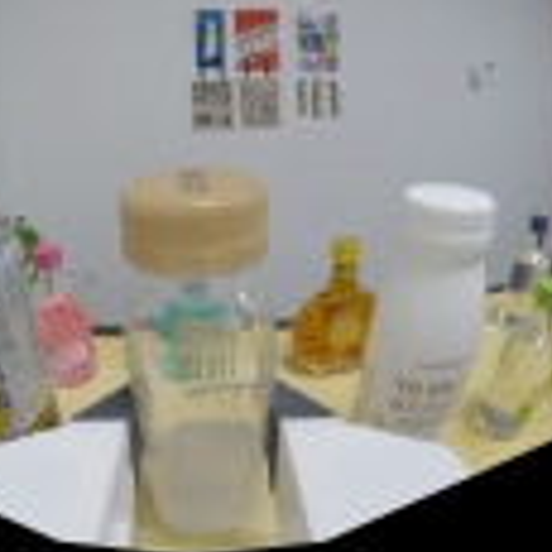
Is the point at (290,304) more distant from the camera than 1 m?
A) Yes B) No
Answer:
A)
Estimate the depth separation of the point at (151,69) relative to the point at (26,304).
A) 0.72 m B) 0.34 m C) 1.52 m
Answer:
C)
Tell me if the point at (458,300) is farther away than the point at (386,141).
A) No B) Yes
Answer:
A)
